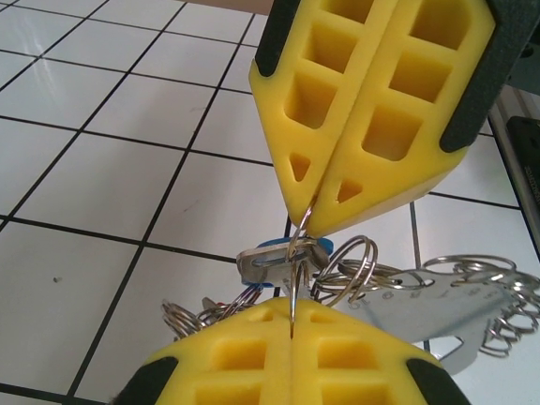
how much distance between gripper fingers and the key seen at (262, 264)
Tell me briefly.
The fingertips are 1.5 cm from the key seen at (262, 264).

